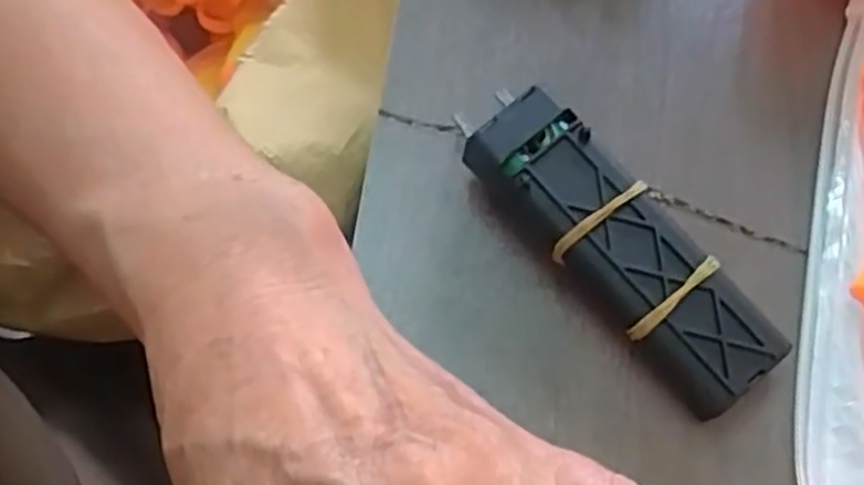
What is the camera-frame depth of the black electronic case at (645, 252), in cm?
25.5
